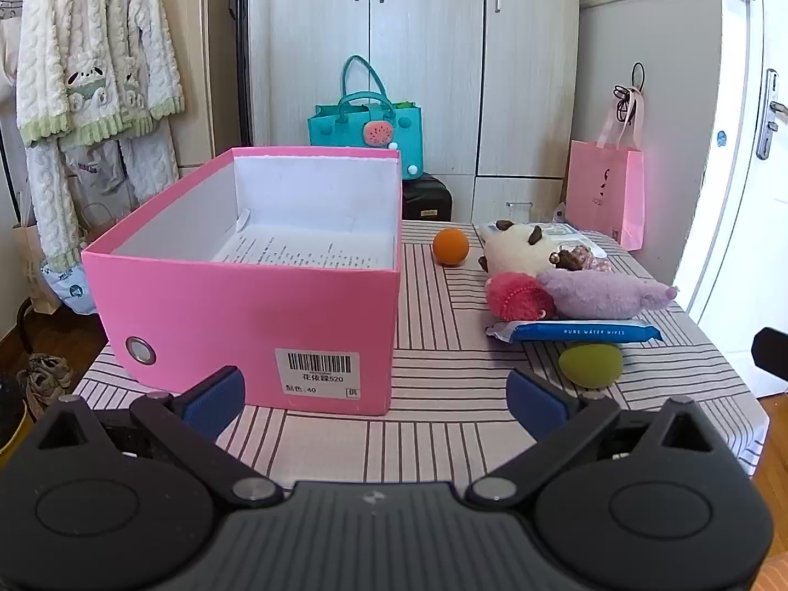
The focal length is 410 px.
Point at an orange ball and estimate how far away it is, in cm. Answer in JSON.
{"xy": [450, 246], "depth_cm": 43.1}
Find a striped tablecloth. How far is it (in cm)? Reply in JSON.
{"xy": [424, 442], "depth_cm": 24.0}
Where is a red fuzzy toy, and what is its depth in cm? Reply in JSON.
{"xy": [514, 293], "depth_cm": 29.1}
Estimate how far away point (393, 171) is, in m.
0.456
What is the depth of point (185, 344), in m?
0.235
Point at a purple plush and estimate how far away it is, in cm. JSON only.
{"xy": [601, 296], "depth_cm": 26.2}
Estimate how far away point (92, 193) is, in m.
1.266
